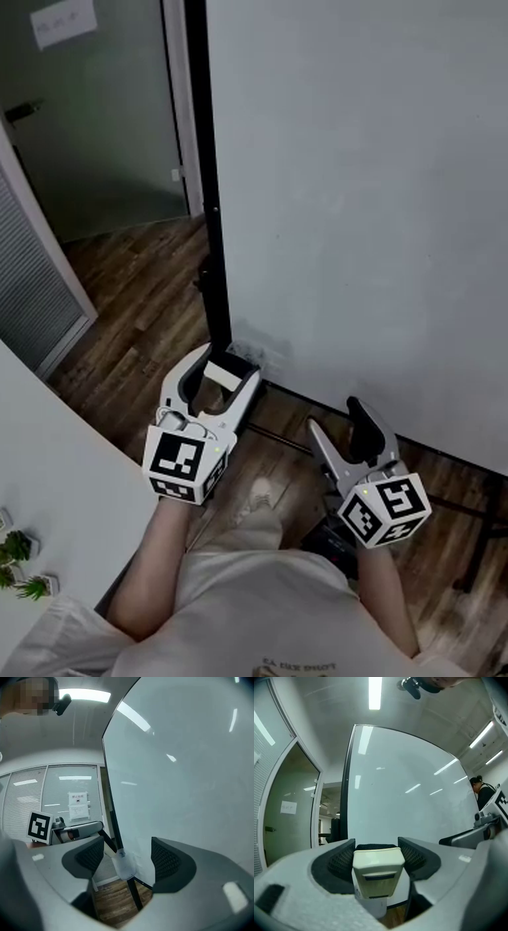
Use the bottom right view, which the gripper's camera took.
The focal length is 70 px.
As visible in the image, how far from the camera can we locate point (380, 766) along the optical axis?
0.835ft

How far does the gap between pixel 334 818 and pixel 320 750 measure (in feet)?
6.51

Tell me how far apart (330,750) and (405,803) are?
235.3cm

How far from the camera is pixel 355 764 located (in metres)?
0.23

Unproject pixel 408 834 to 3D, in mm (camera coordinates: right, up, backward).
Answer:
(83, -91, -210)

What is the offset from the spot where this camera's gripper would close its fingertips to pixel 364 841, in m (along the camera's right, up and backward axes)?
(-0.038, -0.045, -0.065)

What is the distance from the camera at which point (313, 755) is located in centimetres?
95.6

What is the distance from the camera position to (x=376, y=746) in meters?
0.28

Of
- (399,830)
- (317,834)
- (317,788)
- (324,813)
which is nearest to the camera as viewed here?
(399,830)

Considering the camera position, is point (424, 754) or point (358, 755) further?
point (424, 754)

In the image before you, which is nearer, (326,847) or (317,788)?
(326,847)

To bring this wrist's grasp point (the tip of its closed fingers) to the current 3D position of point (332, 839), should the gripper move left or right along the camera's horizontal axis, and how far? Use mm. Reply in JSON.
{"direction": "left", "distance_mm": 112}

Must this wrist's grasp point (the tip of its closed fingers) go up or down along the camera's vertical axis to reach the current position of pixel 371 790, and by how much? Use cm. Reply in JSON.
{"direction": "up", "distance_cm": 9.2}

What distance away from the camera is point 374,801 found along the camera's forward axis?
21.2 cm

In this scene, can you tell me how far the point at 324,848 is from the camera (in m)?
0.05

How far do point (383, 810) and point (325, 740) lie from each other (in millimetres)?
2306

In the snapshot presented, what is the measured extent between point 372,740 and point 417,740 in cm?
35.3

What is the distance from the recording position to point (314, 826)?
3.421ft

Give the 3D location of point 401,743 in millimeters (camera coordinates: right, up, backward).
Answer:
(118, 328, -339)

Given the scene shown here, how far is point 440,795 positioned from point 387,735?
16.47 inches

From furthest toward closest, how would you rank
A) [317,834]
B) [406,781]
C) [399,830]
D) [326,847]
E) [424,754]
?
[317,834] > [424,754] > [406,781] > [399,830] > [326,847]

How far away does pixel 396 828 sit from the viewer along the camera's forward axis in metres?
0.21

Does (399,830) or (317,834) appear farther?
(317,834)

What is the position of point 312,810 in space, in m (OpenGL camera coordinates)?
(-1.286, -0.132, -1.092)

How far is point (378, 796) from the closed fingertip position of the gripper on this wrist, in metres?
0.13

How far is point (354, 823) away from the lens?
0.18m

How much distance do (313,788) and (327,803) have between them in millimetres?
1720
